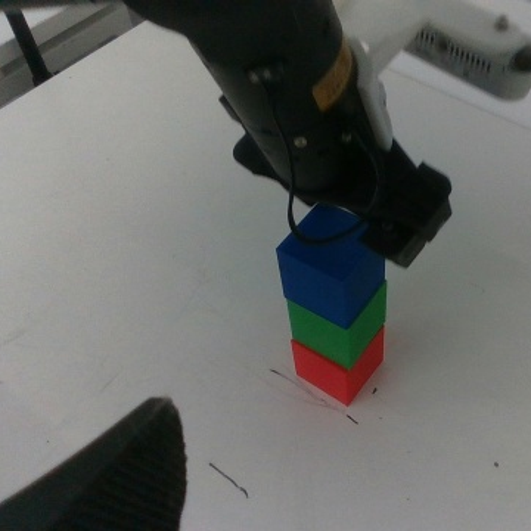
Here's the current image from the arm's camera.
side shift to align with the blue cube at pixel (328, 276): left by 0.02 m
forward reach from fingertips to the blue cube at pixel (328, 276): 0.26 m
